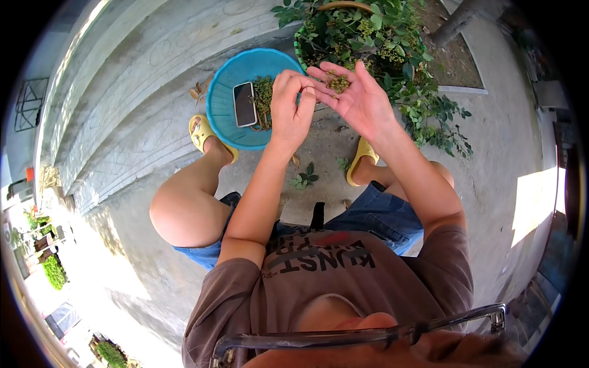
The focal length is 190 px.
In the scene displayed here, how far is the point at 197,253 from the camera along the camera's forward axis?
33.5 centimetres

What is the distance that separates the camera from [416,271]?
0.22 metres

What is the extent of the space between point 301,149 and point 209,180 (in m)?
0.49

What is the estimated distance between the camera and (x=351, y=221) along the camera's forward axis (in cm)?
47.0

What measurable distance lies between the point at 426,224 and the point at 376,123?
0.715 feet

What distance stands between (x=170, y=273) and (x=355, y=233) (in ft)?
4.63

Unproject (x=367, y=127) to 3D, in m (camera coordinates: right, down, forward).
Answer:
(0.117, -0.097, 0.258)

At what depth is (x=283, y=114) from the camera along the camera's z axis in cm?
24.2

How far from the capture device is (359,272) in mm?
254

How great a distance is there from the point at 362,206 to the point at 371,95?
0.30 metres

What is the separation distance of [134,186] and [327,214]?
1.27m

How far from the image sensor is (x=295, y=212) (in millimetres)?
892

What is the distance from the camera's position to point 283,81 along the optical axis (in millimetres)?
238

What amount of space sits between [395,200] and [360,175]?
1.161ft

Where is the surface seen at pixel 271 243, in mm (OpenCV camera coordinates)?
(-42, 115, 409)

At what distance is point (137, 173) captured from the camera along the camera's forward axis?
2.552 ft

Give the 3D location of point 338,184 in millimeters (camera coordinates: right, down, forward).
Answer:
(219, -34, 841)

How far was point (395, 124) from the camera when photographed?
0.23 m
